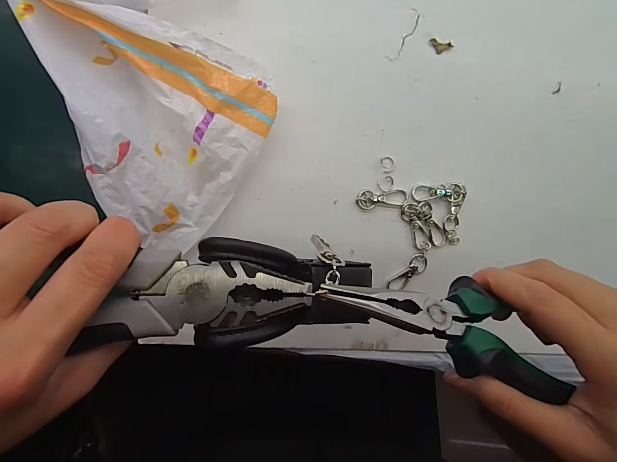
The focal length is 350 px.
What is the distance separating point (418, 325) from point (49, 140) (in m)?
0.294

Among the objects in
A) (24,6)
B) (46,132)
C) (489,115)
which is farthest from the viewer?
(489,115)

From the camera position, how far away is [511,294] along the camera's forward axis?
178mm

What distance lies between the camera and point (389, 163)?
0.277 meters

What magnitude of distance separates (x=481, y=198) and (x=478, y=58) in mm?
109

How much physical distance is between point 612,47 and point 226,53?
0.301 m

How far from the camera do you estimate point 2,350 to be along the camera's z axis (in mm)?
102

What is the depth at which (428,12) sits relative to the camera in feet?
0.883

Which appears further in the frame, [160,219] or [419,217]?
[419,217]

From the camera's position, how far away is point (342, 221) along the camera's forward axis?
27.8cm

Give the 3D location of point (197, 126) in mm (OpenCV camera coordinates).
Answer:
(-74, -69, 229)

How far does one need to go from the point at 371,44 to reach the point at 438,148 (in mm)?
96

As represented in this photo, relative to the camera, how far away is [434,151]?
0.285 m

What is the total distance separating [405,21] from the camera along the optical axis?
0.881 ft

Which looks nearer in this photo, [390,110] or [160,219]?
[160,219]

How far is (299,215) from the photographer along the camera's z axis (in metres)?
0.273

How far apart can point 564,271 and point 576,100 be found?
187 millimetres

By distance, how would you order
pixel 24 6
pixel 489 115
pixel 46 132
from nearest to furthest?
1. pixel 24 6
2. pixel 46 132
3. pixel 489 115

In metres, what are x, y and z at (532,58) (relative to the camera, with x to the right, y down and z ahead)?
(0.175, -0.135, 0.284)

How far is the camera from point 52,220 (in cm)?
12.3

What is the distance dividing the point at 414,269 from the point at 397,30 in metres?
0.184

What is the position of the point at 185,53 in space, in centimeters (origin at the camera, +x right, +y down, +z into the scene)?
(-7.6, -11.0, 21.4)
